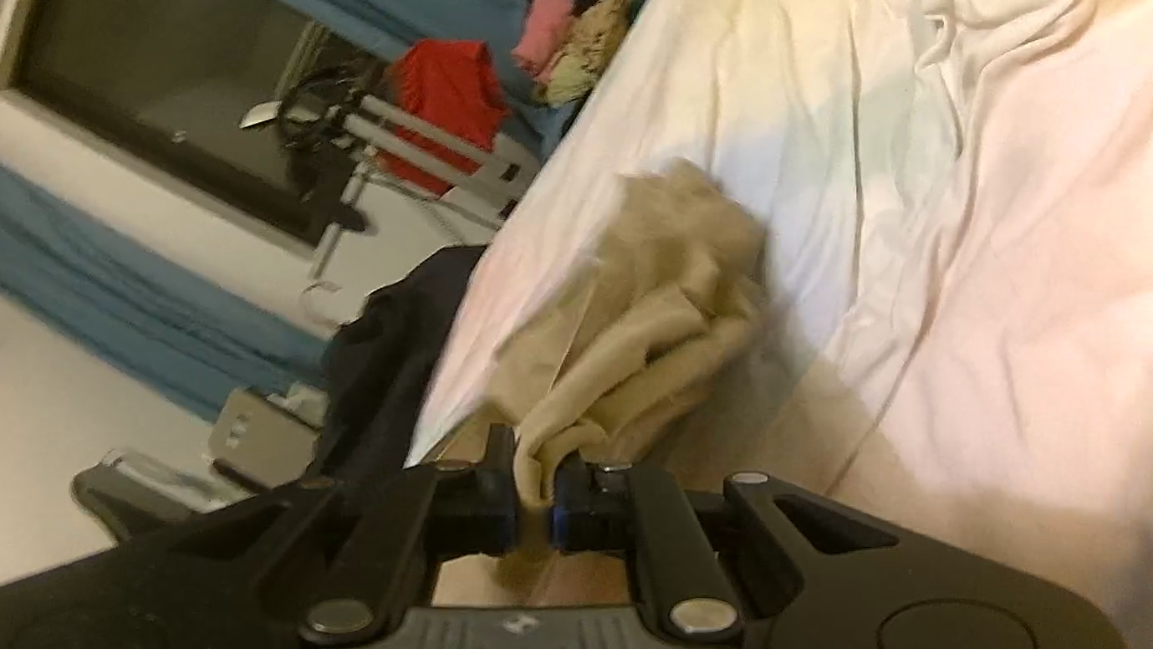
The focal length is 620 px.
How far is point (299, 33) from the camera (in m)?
1.702
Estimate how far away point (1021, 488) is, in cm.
14.8
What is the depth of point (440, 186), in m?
1.365
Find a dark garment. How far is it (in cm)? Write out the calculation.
Position in the image: (380, 361)
Edge pixels: (335, 337), (432, 373)
Apparent size = √((432 - 335)² + (373 - 337)²) = 103 px
Physical size ≈ 12.7 cm
Distance from the camera = focal length · physical size / apparent size = 620 · 12.7 / 103 = 76.4 cm
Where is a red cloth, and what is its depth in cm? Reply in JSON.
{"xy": [446, 82], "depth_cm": 130.7}
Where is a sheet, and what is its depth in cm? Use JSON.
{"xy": [910, 37], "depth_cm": 28.5}
